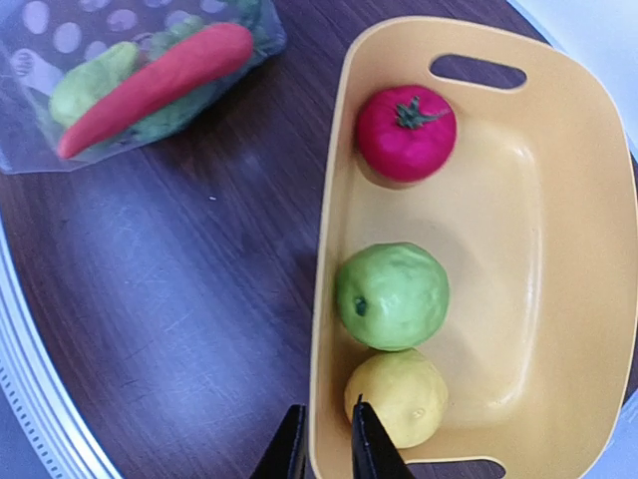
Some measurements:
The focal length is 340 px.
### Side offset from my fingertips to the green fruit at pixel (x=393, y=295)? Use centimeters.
Estimate: 4.0 cm right.

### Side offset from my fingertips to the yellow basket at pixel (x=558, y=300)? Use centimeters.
Estimate: 19.8 cm right.

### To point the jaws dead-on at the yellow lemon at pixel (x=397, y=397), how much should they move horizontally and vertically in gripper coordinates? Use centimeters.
It's 4.5 cm right and 8.5 cm down in the gripper's frame.

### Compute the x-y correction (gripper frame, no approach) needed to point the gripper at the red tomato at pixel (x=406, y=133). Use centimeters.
The sideways and vertical offset from the gripper's axis to the red tomato at pixel (x=406, y=133) is 5.5 cm right and 6.4 cm up.

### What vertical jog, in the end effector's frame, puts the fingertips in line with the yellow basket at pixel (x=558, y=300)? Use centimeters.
It's 5.8 cm down in the gripper's frame.

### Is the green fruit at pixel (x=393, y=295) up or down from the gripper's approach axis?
In the tool frame, pointing straight at the green fruit at pixel (x=393, y=295) requires the gripper to move down.

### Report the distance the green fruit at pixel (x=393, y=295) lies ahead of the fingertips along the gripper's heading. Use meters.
0.108 m forward.

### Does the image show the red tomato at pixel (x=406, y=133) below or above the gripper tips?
In the image, the red tomato at pixel (x=406, y=133) is above the gripper tips.

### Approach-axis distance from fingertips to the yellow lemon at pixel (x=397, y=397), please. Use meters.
0.076 m more.

